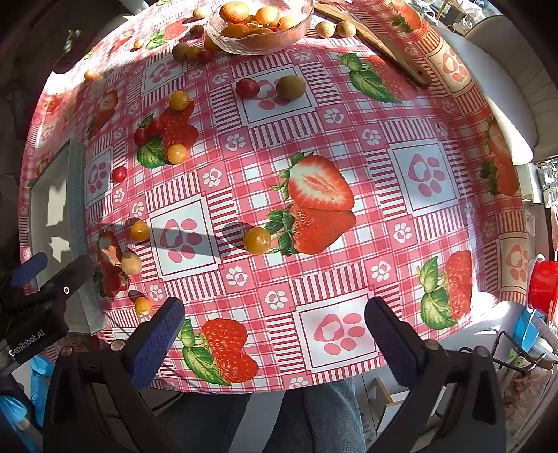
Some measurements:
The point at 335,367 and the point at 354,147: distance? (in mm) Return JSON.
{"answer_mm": 213}
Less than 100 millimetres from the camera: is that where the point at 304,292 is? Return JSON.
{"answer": false}
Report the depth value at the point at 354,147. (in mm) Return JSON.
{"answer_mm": 178}
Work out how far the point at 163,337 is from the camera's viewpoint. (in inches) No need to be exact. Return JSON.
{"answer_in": 3}
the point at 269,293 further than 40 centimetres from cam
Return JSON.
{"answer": false}
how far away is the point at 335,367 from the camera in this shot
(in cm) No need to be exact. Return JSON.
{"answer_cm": 18}
